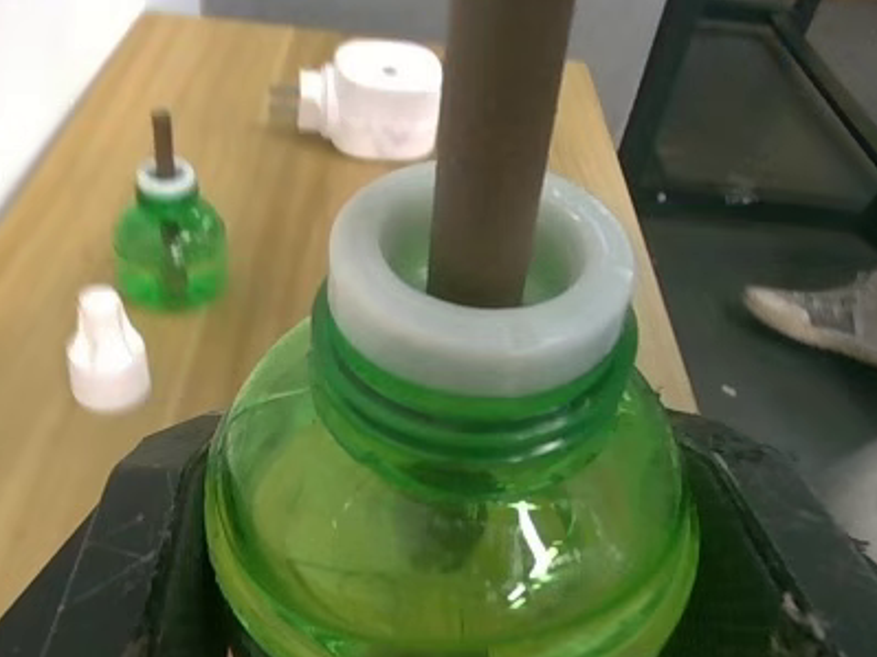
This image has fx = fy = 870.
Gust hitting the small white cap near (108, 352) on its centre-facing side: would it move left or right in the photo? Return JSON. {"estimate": "left"}
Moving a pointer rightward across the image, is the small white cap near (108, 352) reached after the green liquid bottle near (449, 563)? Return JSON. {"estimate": "no"}
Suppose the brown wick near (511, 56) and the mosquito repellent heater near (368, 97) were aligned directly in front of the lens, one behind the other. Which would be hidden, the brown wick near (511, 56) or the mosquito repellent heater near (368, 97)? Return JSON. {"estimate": "the mosquito repellent heater"}
